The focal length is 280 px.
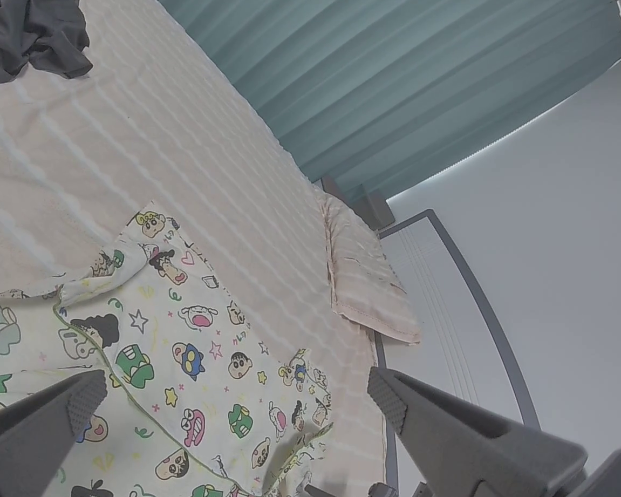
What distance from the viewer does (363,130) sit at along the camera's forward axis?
1.535 m

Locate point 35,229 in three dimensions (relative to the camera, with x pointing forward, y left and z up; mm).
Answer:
(198, 278, 17)

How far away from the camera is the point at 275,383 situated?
452mm

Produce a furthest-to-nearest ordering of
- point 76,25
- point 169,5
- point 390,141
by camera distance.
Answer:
1. point 390,141
2. point 169,5
3. point 76,25

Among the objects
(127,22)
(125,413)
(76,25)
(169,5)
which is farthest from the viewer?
(169,5)

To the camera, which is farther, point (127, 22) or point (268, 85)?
point (268, 85)

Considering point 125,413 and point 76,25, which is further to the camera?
point 76,25

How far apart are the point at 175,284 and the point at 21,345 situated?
21.3cm

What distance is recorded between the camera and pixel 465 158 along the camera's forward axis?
5.356 ft

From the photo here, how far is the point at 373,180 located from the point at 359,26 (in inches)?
35.25

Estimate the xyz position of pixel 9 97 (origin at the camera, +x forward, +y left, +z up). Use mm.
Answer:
(194, 372, 199)

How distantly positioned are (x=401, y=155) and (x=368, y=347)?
1158mm

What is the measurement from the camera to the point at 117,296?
10.40 inches

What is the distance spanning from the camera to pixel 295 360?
53.7 centimetres

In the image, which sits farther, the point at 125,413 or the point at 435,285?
the point at 435,285

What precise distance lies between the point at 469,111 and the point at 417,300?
1.135 meters

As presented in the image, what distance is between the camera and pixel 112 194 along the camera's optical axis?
1.025 feet

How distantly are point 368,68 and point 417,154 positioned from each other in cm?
59.5

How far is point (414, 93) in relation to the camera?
55.19 inches

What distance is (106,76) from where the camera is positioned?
14.90 inches

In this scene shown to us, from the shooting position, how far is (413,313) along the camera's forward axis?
106.9 cm

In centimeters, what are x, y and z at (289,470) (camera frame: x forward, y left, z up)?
(36.4, 1.3, -33.5)

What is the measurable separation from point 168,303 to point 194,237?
14.3 cm
